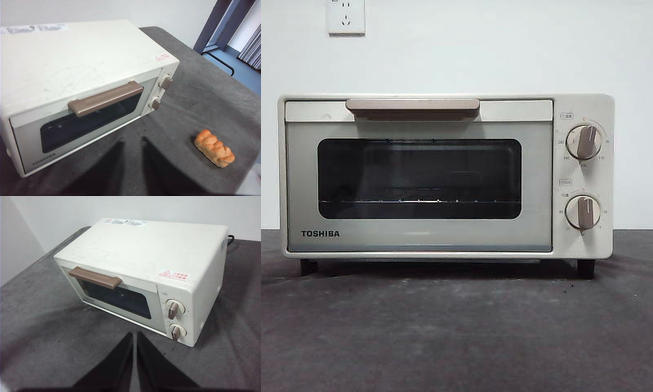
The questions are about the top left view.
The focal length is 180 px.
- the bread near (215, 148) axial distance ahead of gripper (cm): 30.7
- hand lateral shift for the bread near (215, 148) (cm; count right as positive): +21.3
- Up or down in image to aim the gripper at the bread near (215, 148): down
